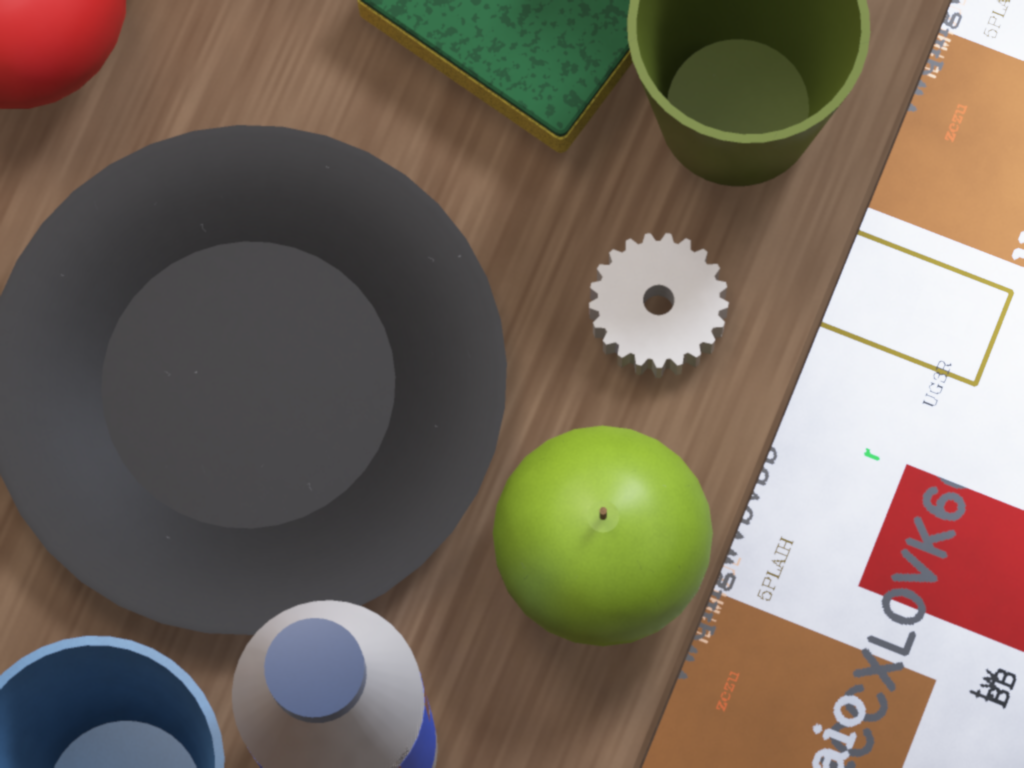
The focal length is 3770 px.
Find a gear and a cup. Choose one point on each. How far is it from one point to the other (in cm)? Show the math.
Gear: pixel (666, 280), depth ≈ 132.6 cm
Cup: pixel (746, 78), depth ≈ 135.4 cm
Difference across the image ≈ 7.9 cm
Depth difference = 135.4 - 132.6 = 2.8 cm
Total distance = sqrt(difference across the image^2 + depth difference^2) = sqrt(7.9^2 + 2.8^2) = 8.4 cm
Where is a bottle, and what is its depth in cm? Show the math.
Position in the image: (332, 692)
Edge pixels: (233, 684), (422, 684)
Size in the image = 422 - 233 = 189 px
Actual size ≈ 5.9 cm
Distance from the camera = focal length * actual size / size in the image = 3770 * 5.9 / 189 = 117.7 cm
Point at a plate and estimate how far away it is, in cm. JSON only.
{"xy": [247, 377], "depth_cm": 133.3}
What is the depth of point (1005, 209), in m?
2.125
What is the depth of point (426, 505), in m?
1.312
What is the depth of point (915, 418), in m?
2.099
